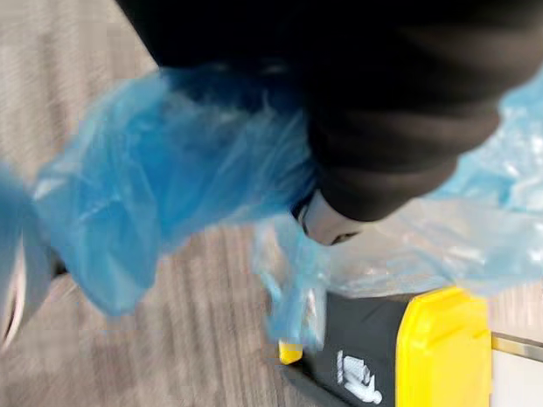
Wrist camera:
What's the range from the camera to the spot at x=290, y=79, in meters? Round it. 0.07
Find the depth of the spot at x=266, y=348. (Unit: meters) Round it. 0.71
Which is closer to the camera if you compare the spot at x=135, y=321 and the spot at x=74, y=261? spot at x=74, y=261
Please tell me the depth of the spot at x=236, y=197 as seen from the camera. (Unit: meters) Round it. 0.10
What's the distance between the spot at x=74, y=261 and the spot at x=448, y=166, in meters? Round it. 0.13
Can you estimate how far the spot at x=18, y=232 is from the spot at x=266, y=348, in meters? Round it. 0.71
Measured from the camera, is the spot at x=448, y=166 farther than the spot at x=18, y=232? (Y/N) N
